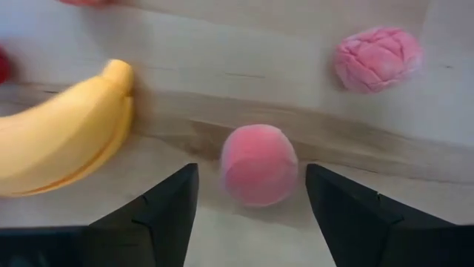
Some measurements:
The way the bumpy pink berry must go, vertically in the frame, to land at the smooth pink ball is down.
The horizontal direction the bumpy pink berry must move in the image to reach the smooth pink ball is left.
